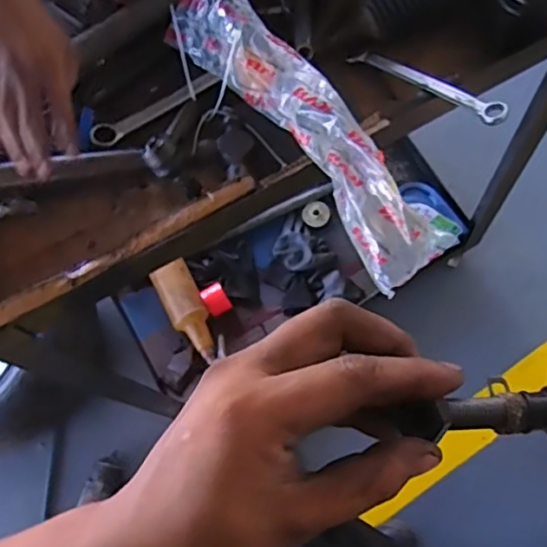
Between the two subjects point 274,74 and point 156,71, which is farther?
point 156,71

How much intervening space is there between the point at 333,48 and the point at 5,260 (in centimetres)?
43.5

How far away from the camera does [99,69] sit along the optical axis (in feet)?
2.42

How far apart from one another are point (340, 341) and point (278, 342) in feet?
0.08

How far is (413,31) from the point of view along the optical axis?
27.54 inches

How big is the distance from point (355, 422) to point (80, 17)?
0.68m

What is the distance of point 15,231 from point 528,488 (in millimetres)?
1063

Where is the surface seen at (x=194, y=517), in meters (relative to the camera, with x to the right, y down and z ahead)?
(-0.028, 0.088, 0.218)

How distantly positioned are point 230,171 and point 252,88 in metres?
0.09

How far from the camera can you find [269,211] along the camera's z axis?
55.26 inches

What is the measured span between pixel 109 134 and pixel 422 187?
2.777 feet

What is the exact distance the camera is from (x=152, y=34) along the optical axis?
0.74 m

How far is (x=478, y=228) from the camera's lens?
1244 mm

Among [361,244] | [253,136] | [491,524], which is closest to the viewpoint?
[361,244]

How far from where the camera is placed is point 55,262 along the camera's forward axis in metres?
0.71

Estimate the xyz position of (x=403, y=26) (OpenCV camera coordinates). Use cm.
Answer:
(14.7, -27.4, 69.6)

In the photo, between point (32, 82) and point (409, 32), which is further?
point (409, 32)

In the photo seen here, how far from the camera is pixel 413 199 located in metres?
1.38

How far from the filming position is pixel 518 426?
24.7cm

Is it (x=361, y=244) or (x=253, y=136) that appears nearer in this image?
(x=361, y=244)

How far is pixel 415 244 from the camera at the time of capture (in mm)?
586

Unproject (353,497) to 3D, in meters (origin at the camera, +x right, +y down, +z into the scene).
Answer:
(0.030, 0.083, 0.221)

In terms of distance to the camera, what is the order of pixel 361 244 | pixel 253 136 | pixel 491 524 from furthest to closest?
pixel 491 524, pixel 253 136, pixel 361 244
